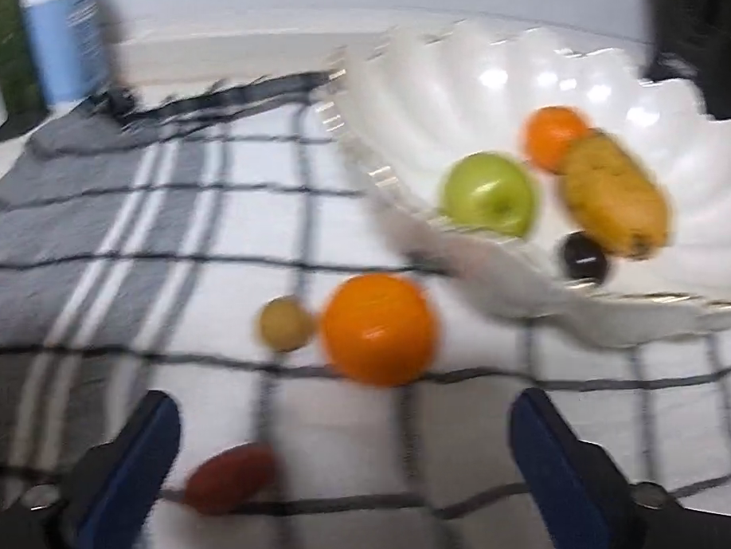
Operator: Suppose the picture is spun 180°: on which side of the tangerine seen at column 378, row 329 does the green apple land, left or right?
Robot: left
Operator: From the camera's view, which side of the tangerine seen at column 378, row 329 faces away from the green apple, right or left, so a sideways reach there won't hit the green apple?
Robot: left
